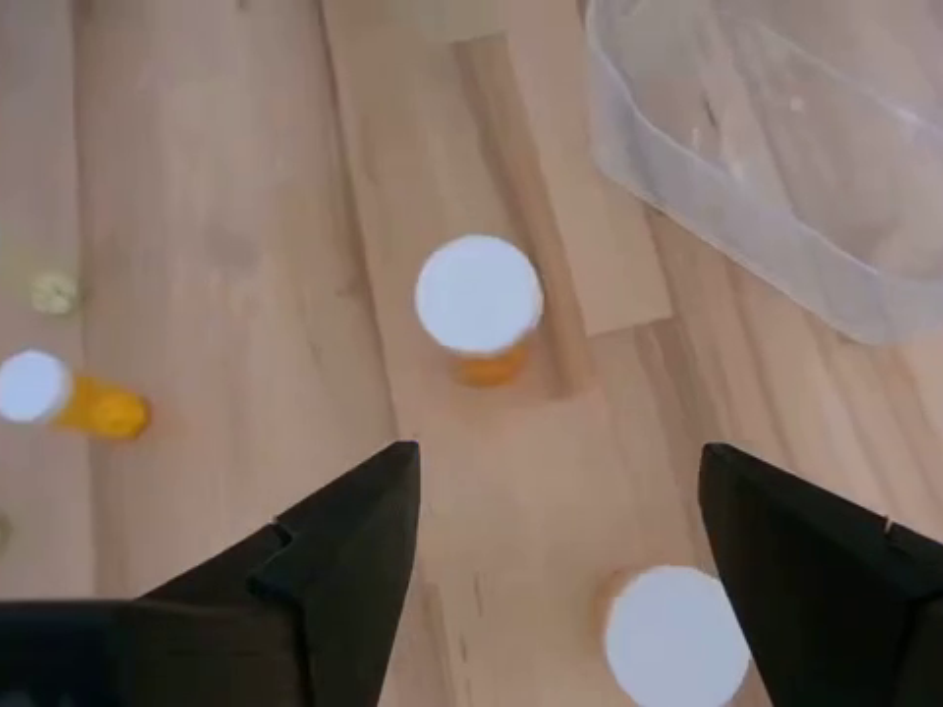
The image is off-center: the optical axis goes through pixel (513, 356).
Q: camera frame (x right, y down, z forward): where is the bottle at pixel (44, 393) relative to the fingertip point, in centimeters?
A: (-18.0, -0.6, 12.0)
